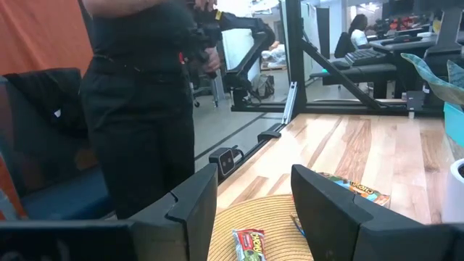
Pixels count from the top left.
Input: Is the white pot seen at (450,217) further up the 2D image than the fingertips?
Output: no
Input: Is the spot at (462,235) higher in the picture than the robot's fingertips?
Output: no
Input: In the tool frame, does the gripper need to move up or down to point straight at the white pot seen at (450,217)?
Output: down
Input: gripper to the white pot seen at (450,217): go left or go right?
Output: right
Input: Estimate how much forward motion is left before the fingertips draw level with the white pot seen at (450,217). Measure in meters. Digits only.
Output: 0.127
